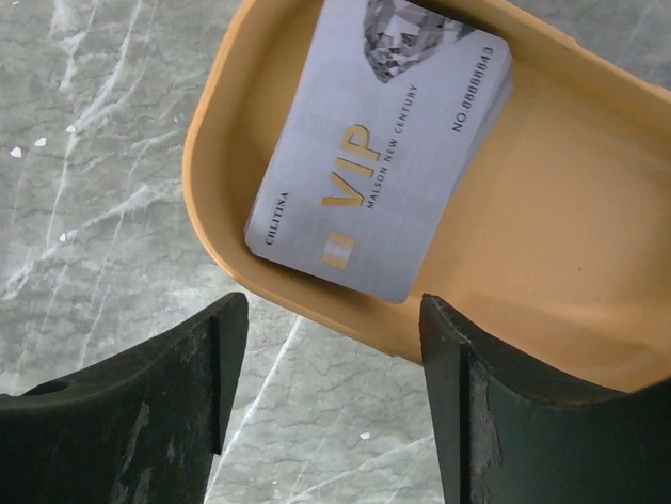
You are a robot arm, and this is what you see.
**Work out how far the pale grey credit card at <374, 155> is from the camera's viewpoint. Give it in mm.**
140 millimeters.

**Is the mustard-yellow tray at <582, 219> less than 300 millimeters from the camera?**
Yes.

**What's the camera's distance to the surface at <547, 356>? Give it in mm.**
185 millimeters.

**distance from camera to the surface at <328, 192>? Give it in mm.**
144 millimeters.

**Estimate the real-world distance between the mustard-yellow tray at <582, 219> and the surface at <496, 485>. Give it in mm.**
128 millimeters.

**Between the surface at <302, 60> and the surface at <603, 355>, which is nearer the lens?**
The surface at <302, 60>.

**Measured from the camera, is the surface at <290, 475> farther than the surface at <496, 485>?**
Yes.

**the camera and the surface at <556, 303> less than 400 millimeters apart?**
Yes.

